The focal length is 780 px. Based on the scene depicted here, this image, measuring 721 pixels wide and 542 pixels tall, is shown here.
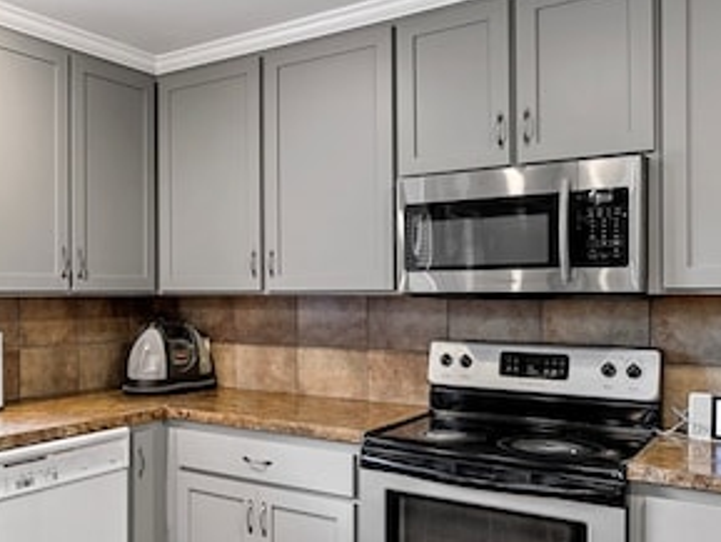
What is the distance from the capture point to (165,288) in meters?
3.36

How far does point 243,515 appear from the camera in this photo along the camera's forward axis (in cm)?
277

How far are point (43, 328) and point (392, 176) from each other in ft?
5.16

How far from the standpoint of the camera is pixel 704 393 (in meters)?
2.71

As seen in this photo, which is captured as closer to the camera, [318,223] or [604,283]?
[604,283]

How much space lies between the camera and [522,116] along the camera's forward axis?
8.77ft

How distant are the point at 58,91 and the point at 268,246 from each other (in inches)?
40.7

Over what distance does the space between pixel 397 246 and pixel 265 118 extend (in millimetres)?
786

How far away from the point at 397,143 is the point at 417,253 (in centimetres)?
41

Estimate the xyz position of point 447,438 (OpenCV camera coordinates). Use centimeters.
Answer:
(26, 53, 259)

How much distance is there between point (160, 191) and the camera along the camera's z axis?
3.39 metres

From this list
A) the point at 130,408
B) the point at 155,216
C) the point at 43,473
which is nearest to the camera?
the point at 43,473

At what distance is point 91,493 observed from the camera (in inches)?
103

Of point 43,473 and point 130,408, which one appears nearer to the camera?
point 43,473

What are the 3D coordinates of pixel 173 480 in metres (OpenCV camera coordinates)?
(-0.72, 0.81, 2.93)

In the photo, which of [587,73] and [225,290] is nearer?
[587,73]

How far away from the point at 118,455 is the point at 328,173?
1.31m

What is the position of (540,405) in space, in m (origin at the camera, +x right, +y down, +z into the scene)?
(0.58, 0.46, 2.88)

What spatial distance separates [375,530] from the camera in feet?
8.25

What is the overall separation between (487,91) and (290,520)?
1579mm

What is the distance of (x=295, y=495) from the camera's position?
2681 mm

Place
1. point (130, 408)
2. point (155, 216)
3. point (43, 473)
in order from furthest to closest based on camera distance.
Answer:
point (155, 216), point (130, 408), point (43, 473)

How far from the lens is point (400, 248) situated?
2.83 metres
